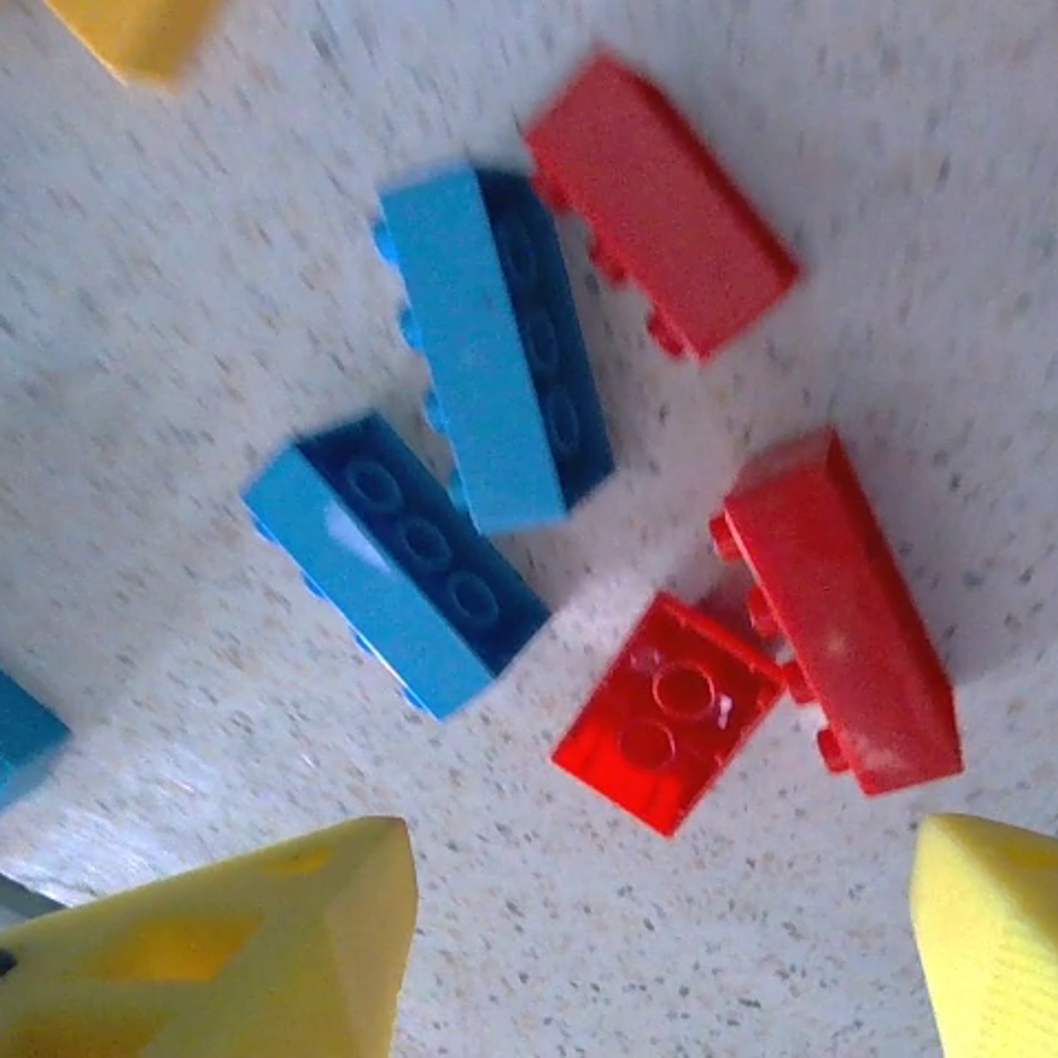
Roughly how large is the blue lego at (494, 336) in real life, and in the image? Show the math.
Real span ≈ 6.2 cm
Edges: (446, 171), (549, 522)
Span in pixels = √((549 − 446)² + (522 − 171)²) = 366 px
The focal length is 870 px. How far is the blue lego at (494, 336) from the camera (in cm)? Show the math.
Depth = focal length × real span / span in pixels = 870 × 6.2 / 366 = 14.7 cm
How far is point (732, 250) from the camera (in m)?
0.135
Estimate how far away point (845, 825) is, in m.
0.201
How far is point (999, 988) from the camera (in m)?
0.072
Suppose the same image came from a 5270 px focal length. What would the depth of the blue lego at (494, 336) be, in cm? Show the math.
Depth = focal length × real span / span in pixels = 5270 × 6.2 / 366 = 89.3 cm
